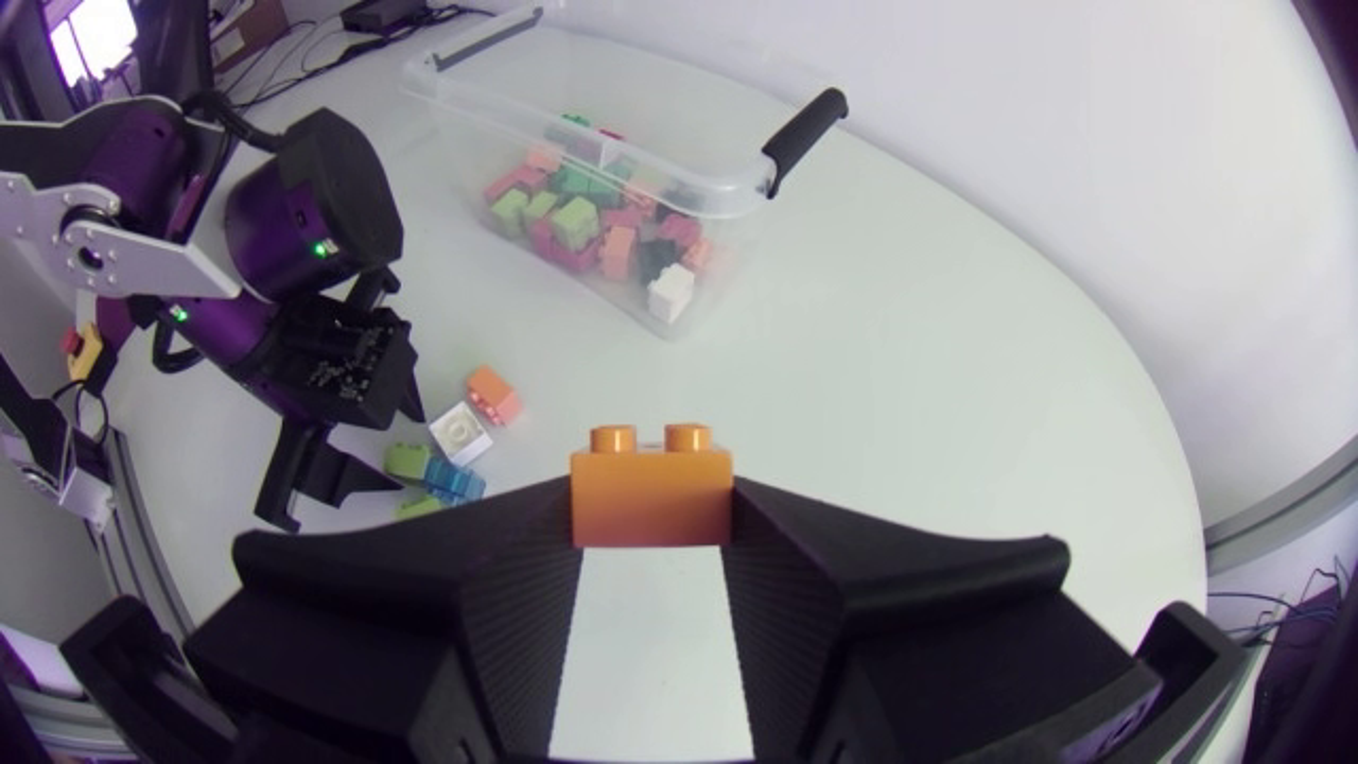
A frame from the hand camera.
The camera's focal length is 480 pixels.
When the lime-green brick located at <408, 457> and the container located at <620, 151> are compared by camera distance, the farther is the lime-green brick.
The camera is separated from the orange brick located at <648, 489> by 9.2 centimeters.
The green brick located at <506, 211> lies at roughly 36.8 centimeters from the camera.
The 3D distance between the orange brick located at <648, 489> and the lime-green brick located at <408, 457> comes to 25.2 centimeters.
